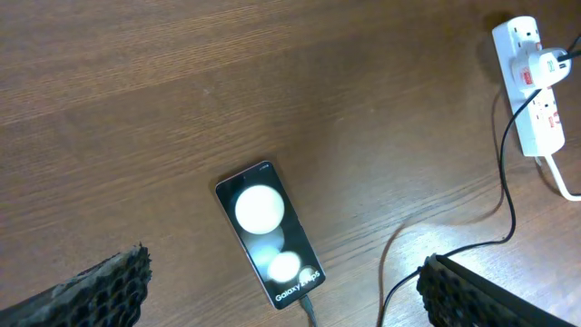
the phone maximum length:
16.5 cm
required jaw opening for the phone:
7.0 cm
the white adapter observed depth:
39.2 cm
point-to-point distance the phone at x=251, y=193–the white adapter at x=533, y=69:
40.8 cm
